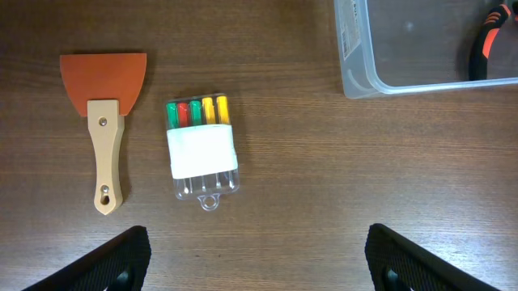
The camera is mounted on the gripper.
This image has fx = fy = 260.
[request] Ignoring left-right and up-down, how far ahead of the fingers along the approach axis is the matt orange blade at [103, 76]? No need to be exact.
[reply] 9 inches
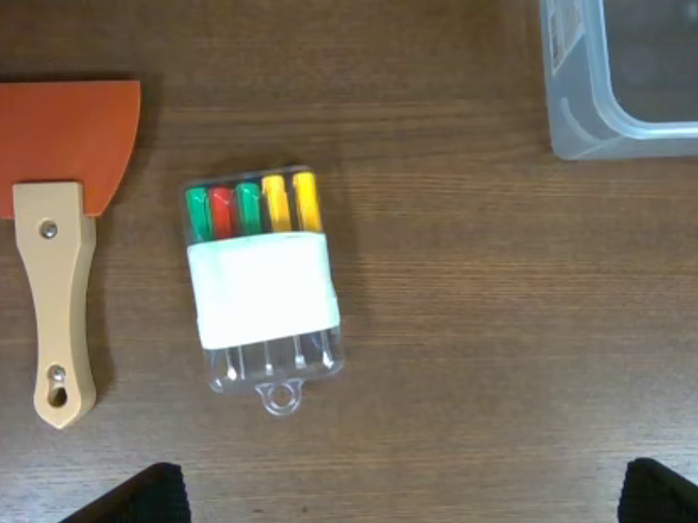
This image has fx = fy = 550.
[request] Ignoring left-right and up-down, how far ahead of the fingers along the approach axis is the wooden handle at [56, 230]? No need to be exact.
[reply] 8 inches
